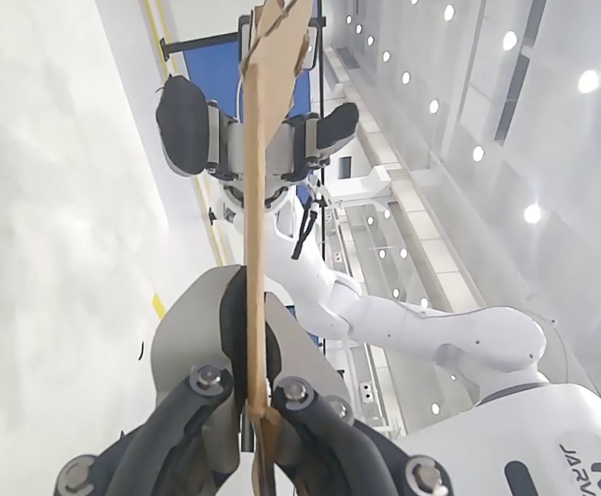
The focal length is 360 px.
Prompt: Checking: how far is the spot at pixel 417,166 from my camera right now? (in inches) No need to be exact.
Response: 275 inches

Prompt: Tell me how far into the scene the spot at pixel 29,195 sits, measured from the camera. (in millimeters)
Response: 279 millimeters

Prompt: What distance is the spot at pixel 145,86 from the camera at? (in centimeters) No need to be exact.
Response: 231 centimeters

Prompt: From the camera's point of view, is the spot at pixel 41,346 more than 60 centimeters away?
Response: nope

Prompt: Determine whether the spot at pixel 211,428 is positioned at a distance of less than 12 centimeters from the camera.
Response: yep

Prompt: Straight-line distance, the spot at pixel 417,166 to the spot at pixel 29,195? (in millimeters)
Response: 7250 millimeters

